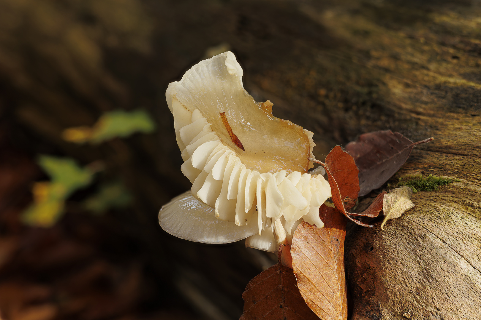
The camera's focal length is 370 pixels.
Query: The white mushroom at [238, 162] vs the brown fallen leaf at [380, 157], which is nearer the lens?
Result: white mushroom
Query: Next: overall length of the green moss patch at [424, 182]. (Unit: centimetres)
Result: 2.7
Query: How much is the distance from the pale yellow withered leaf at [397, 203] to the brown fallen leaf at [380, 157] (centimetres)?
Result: 3.5
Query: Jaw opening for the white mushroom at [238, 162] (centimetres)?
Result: 6.9
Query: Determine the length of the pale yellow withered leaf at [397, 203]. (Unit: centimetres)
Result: 1.9
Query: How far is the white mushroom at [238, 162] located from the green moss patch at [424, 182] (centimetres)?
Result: 8.3
